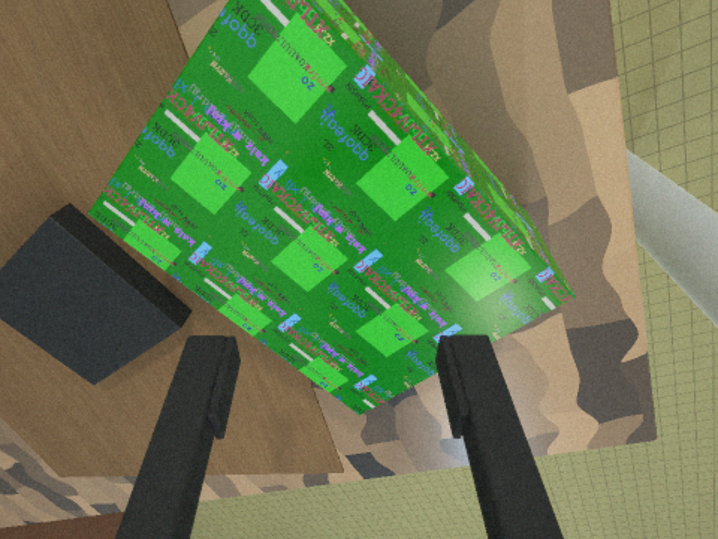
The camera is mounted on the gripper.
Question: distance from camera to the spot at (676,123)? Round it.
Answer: 0.80 meters.

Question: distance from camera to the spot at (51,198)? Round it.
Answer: 0.28 meters.

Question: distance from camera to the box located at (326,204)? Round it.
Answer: 0.18 meters.

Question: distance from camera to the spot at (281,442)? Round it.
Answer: 0.41 meters.

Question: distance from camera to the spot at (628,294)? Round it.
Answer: 0.29 meters.

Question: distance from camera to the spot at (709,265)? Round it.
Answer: 0.51 meters.

